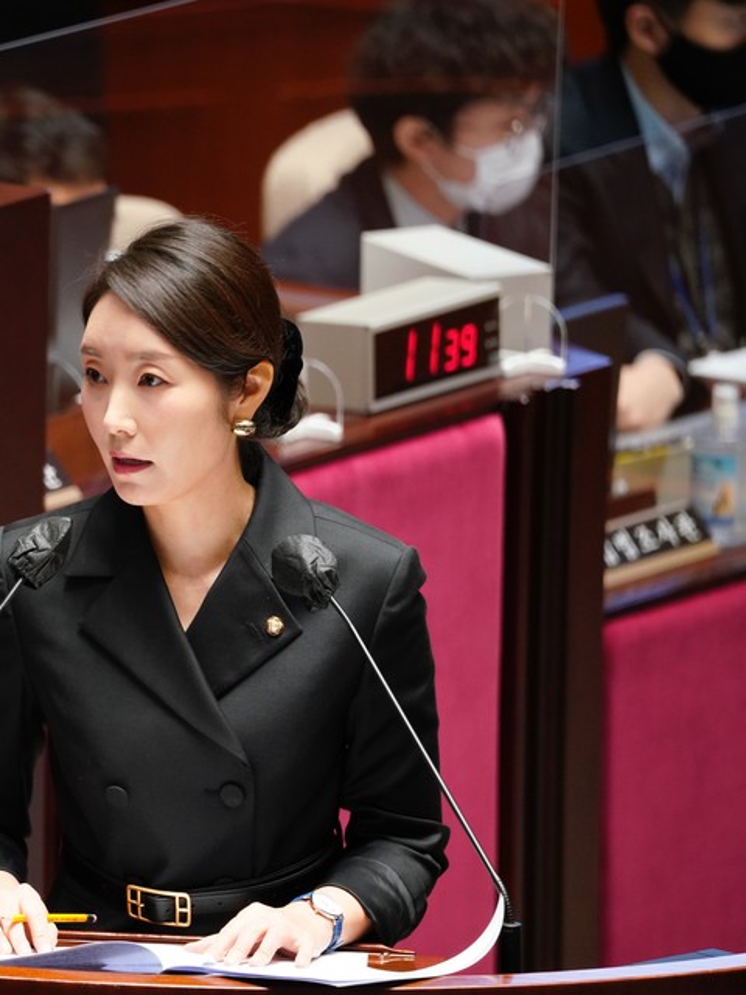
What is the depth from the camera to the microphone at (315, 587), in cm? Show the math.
Edges: (306, 534), (483, 957)
Physical size across the line of sight ≈ 38.7 cm
Apparent size = √((483 - 306)² + (957 - 534)²) = 459 px
Focal length ≈ 16420 px
Distance = focal length × physical size / apparent size = 16420 × 38.7 / 459 = 1384.4 cm
